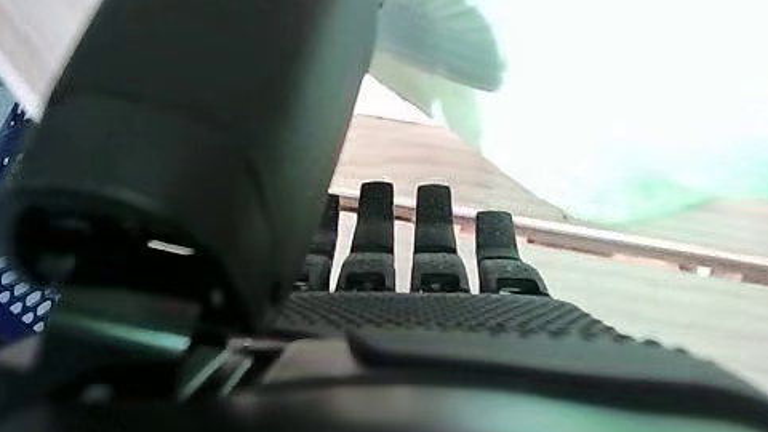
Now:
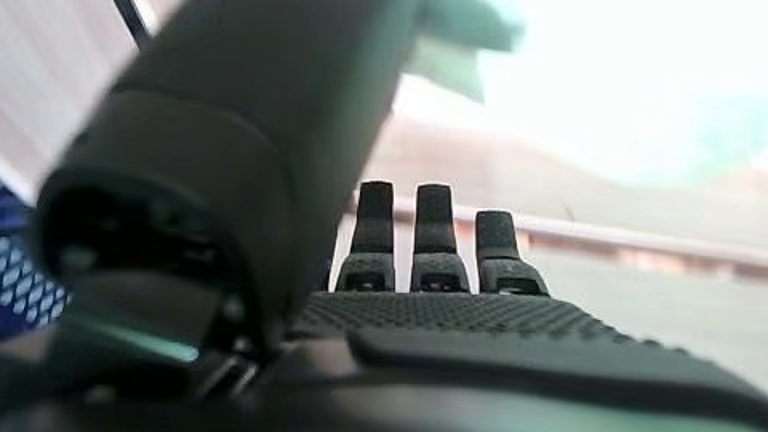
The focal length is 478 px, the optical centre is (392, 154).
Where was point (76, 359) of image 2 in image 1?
on the gripper
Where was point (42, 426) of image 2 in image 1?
on the gripper
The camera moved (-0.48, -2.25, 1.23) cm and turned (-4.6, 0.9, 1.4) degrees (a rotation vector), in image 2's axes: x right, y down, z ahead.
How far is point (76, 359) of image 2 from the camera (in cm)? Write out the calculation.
Match in image 1: it moves with the camera, so can't triangulate
Estimated depth ≈ 4.7 cm
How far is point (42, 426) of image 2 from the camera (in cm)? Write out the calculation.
Match in image 1: it moves with the camera, so can't triangulate
Estimated depth ≈ 4.5 cm
